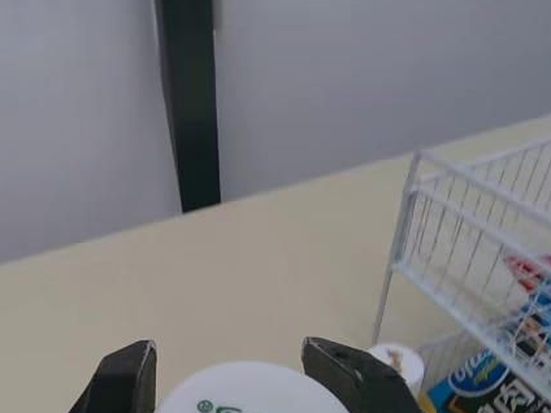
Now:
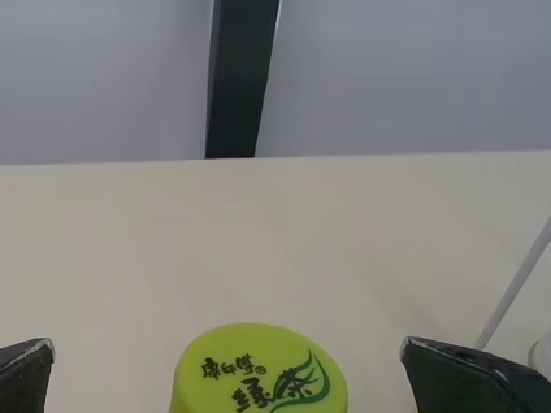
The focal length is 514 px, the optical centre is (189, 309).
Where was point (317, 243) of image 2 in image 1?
[280, 280]
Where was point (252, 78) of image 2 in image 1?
[206, 139]
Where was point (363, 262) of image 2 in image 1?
[315, 289]
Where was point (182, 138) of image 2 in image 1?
[159, 195]
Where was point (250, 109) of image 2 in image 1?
[209, 162]
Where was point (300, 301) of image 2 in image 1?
[274, 331]
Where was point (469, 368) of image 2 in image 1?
on the gripper
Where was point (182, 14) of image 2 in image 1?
[140, 105]
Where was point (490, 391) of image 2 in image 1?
on the gripper
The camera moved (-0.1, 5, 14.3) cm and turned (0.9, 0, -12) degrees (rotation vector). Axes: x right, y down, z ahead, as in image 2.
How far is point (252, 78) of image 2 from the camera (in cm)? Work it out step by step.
Match in image 1: (206, 139)
Lens distortion: small
With the camera's turn undone = (206, 139) rotated by (-0.9, 0, 12) degrees = (240, 155)
Shift in y = 155 - 78 = 77 px
Pixels from centre = 155 - 309 = -154 px
Depth = (focal length * move down - pixels from centre * move ahead) / shift = (514 * 5 - (-154) * 14.3) / 77 = (2570 - (-2202.2)) / 77 = 4772.2 / 77 = 62.0 cm
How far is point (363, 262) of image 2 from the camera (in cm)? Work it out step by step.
Match in image 1: (315, 289)
Lens distortion: small
With the camera's turn undone = (315, 289) rotated by (-0.9, 0, 12) degrees = (316, 324)
Shift in y = 324 - 262 = 62 px
Pixels from centre = 324 - 309 = 15 px
Depth = (focal length * move down - pixels from centre * move ahead) / shift = (514 * 5 - 15 * 14.3) / 62 = (2570 - 214.5) / 62 = 2355.5 / 62 = 38.0 cm
